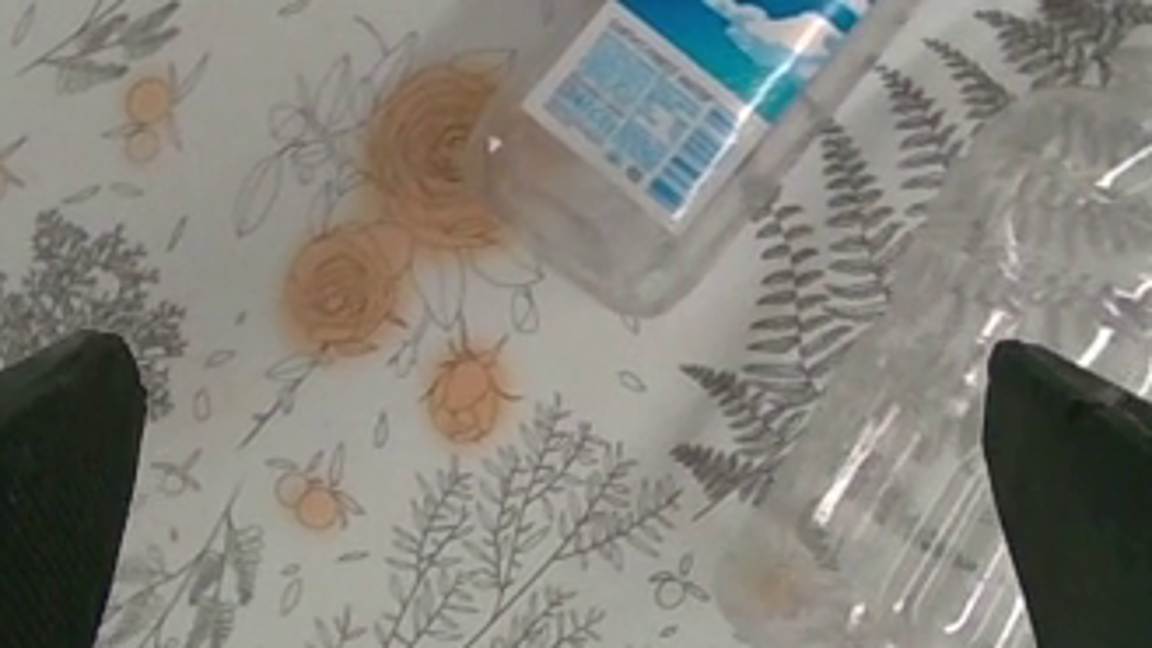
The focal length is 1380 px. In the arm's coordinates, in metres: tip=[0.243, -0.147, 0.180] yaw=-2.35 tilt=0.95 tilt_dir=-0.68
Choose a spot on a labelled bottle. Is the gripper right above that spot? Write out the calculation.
Labelled bottle: pixel (786, 15)
Where the gripper would land: (663, 324)
Error right in the picture ≈ 0.027 m
Error up in the picture ≈ 0.061 m
Picture right, in the arm's axes = (cos(yaw), sin(yaw)) = (cos(-2.35), sin(-2.35)) = (-0.703, -0.711)
Picture up, in the arm's axes = (-sin(yaw), cos(yaw)) = (0.711, -0.703)
Move = error right * picture right + error up * picture up = 0.027 * (-0.703, -0.711) + 0.061 * (0.711, -0.703) = (0.024, -0.062) m
New position = tip + move = (0.243, -0.147) + (0.024, -0.062) = (0.267, -0.209) m
Length of the move = sqrt(0.024^2 + (-0.062)^2) = 0.066 m
Lined up (within 0.02 m)? 0.066 >= 0.02, so no
